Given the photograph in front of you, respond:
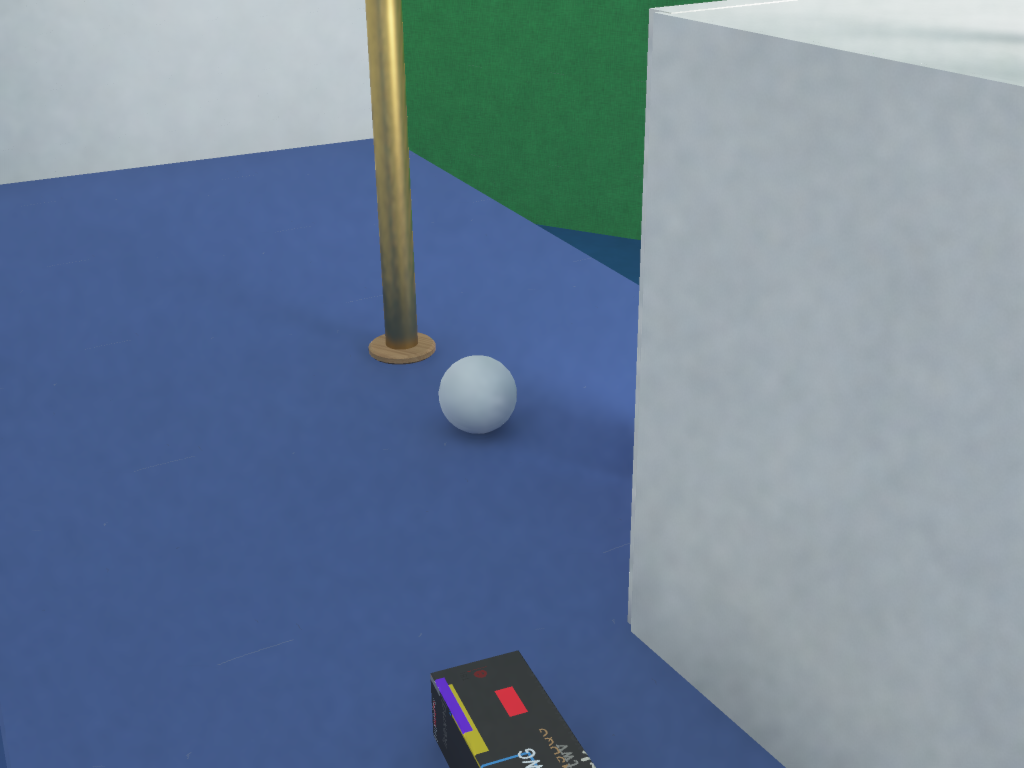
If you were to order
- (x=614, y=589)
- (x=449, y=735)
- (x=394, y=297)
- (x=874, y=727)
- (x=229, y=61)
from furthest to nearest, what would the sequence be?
(x=229, y=61)
(x=394, y=297)
(x=614, y=589)
(x=449, y=735)
(x=874, y=727)

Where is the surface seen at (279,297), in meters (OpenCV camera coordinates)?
(-0.219, -0.081, 1.143)

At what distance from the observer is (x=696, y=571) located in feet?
1.97

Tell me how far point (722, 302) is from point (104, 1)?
3.921ft

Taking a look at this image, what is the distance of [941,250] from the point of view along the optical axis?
0.42 metres

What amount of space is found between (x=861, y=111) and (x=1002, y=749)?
0.793 ft

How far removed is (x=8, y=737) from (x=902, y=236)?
0.48 metres

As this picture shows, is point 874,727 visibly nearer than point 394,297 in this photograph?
Yes

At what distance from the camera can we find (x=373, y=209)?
1.39 meters

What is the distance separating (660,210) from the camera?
1.834 feet

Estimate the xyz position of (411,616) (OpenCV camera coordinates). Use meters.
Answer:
(-0.057, 0.131, 0.685)

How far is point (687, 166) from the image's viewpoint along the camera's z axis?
535 millimetres

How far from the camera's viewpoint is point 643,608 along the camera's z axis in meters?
0.65

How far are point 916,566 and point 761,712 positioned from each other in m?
0.15

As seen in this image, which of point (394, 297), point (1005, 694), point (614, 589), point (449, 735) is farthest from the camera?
point (394, 297)

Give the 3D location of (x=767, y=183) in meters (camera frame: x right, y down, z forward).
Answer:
(0.104, -0.081, 0.493)

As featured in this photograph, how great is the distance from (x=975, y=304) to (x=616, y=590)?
13.37 inches

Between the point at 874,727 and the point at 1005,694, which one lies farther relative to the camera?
the point at 874,727

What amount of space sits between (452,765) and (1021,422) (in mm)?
304

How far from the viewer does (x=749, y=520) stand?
55.4 centimetres

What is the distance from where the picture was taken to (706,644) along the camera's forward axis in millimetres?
608

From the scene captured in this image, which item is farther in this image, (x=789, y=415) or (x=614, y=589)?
(x=614, y=589)

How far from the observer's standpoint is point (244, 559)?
74.0cm
